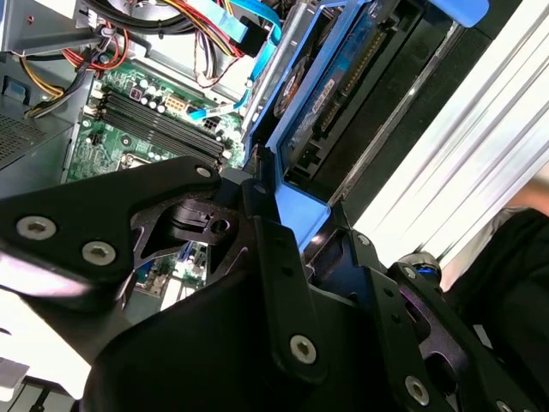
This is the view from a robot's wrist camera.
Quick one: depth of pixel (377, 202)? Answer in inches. about 17.6 inches
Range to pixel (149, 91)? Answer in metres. about 0.346 metres
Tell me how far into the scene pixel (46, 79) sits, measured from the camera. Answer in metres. about 0.351 metres
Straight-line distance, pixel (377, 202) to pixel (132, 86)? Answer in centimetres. about 32.2 centimetres
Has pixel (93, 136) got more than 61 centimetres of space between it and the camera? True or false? false
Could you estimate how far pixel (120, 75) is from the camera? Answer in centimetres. about 34.3 centimetres
